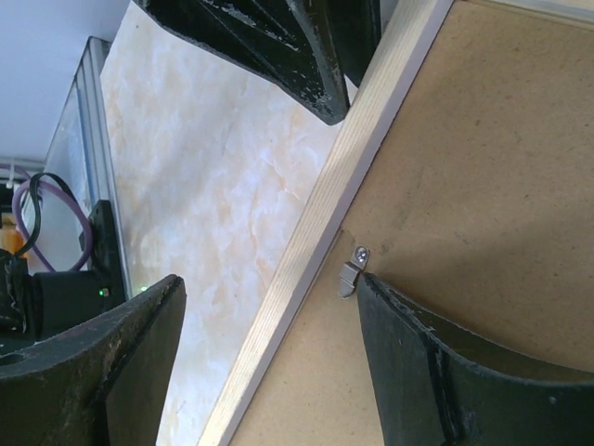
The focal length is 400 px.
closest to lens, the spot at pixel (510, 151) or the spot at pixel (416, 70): The spot at pixel (510, 151).
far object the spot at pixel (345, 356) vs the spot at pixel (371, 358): The spot at pixel (345, 356).
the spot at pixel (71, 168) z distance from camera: 0.516 meters.
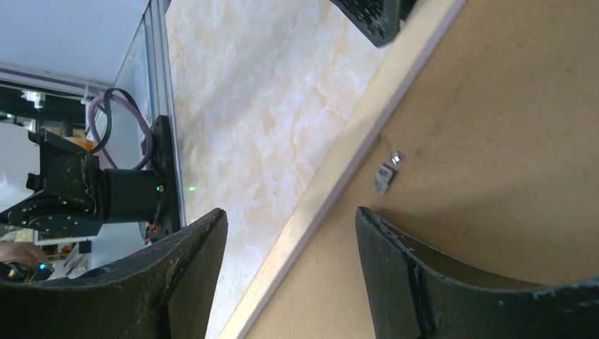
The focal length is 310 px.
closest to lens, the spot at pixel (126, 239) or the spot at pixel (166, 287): The spot at pixel (166, 287).
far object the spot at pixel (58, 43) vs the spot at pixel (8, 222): The spot at pixel (58, 43).
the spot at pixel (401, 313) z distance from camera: 0.089 meters.
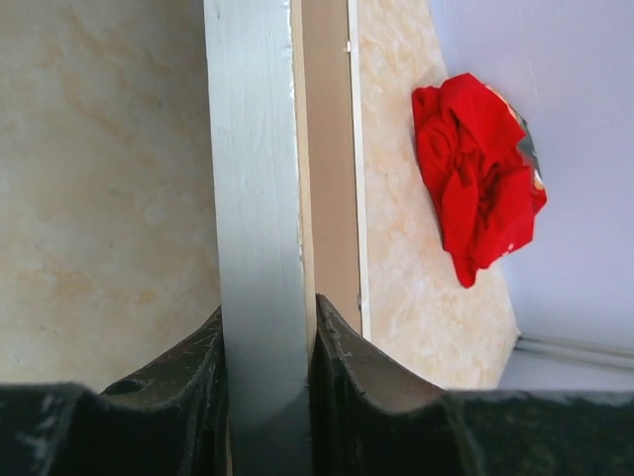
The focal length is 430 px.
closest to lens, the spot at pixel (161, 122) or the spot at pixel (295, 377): The spot at pixel (295, 377).
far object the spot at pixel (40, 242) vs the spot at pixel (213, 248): The spot at pixel (213, 248).
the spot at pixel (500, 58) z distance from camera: 0.569 meters.
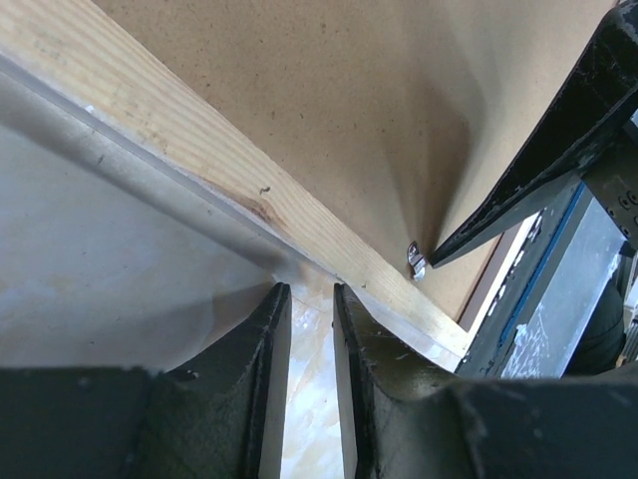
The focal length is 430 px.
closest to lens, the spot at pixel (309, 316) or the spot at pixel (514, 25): The spot at pixel (309, 316).
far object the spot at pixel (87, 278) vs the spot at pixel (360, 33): The spot at pixel (360, 33).
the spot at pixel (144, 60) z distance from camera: 0.089 meters.
